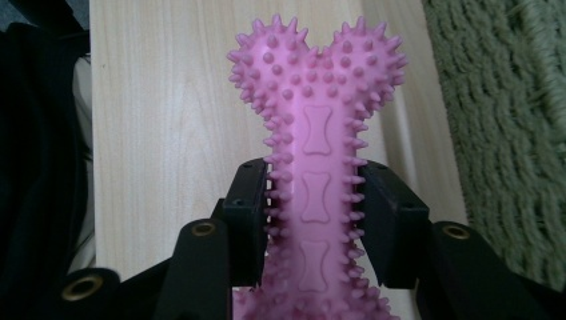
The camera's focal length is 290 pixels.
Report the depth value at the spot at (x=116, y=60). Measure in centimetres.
20.6 cm
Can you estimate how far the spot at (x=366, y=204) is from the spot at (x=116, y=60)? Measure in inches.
8.1 in
